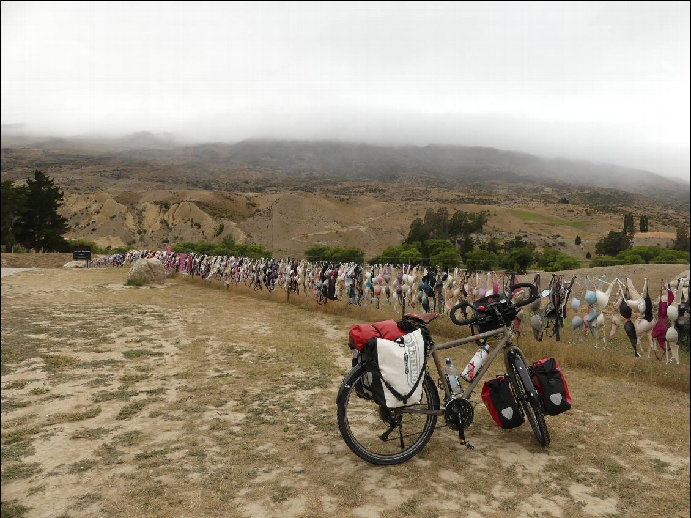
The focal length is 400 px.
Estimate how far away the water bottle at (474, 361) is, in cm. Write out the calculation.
Edges: (489, 345), (464, 379)
Actual size ≈ 39.6 cm
Size in the image = √((489 − 464)² + (379 − 345)²) = 42 px
Distance from the camera = focal length × actual size / size in the image = 400 × 39.6 / 42 = 377.1 cm
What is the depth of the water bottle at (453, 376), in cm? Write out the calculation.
Edges: (446, 357), (457, 395)
Actual size ≈ 35.2 cm
Size in the image = √((457 − 446)² + (395 − 357)²) = 40 px
Distance from the camera = focal length × actual size / size in the image = 400 × 35.2 / 40 = 352.0 cm
